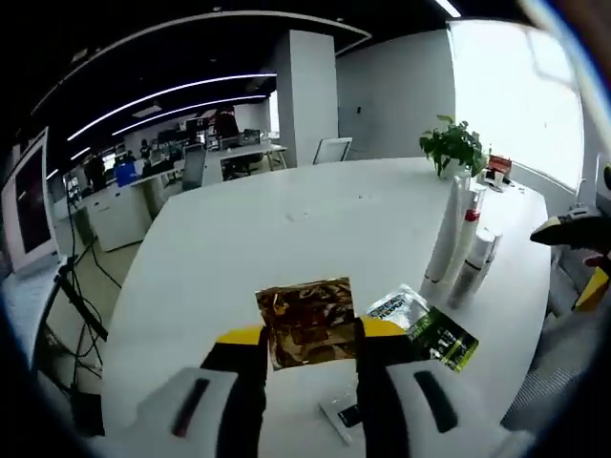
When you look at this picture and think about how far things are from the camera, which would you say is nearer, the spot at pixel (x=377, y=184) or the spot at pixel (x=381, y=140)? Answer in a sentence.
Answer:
Between the spot at pixel (x=377, y=184) and the spot at pixel (x=381, y=140), the one closer to the camera is the spot at pixel (x=377, y=184).
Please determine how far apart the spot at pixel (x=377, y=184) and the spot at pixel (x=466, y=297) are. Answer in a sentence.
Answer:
The Euclidean distance from the spot at pixel (x=377, y=184) to the spot at pixel (x=466, y=297) measures 60.7 centimetres.
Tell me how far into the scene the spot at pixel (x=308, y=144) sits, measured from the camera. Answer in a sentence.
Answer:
The scene depth at the spot at pixel (x=308, y=144) is 277.0 centimetres.
